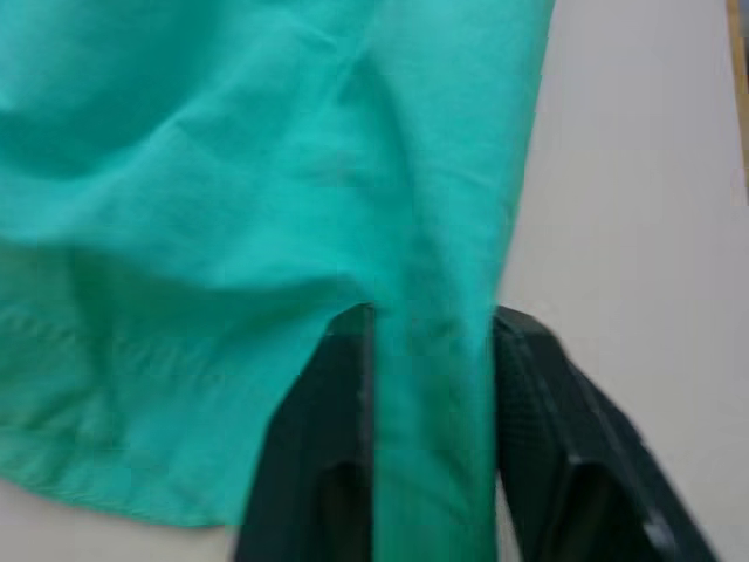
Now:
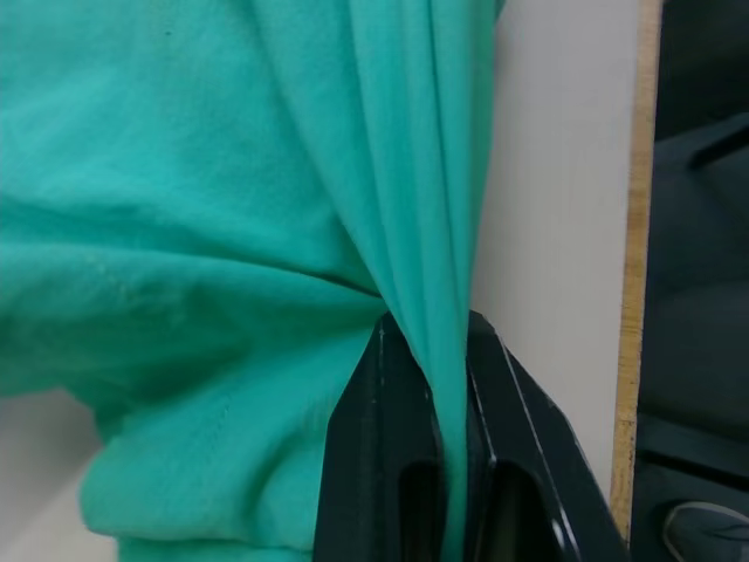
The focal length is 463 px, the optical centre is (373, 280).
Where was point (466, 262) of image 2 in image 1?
moved
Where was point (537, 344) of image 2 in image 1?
[696, 472]
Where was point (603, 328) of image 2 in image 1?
out of view
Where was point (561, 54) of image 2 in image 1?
[663, 170]
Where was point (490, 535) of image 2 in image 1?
on the gripper
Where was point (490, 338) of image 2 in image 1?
on the gripper
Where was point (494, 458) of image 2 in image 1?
on the gripper
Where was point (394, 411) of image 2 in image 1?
on the gripper
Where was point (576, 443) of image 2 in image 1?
on the gripper
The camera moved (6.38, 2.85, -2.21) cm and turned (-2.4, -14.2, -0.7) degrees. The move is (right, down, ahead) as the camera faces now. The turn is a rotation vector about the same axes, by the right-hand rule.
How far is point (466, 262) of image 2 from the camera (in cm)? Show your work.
In image 1: it moved, so can't triangulate
Depth ~ 7.0 cm
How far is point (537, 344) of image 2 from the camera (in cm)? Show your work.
In image 1: (696, 472)
Lens distortion: small
With the camera's turn undone = (696, 472) rotated by (2.4, 14.2, 0.7) degrees = (895, 499)
Disparity in x = 895 - 537 = 358 px
Pixels from centre = 895 - 373 = 522 px
Depth = (focal length * move right - pixels from centre * move ahead) / disparity = (463 * 6.38 - 522 * (-2.21)) / 358 = (2953.94 - (-1153.62)) / 358 = 4107.56 / 358 = 11.5 cm
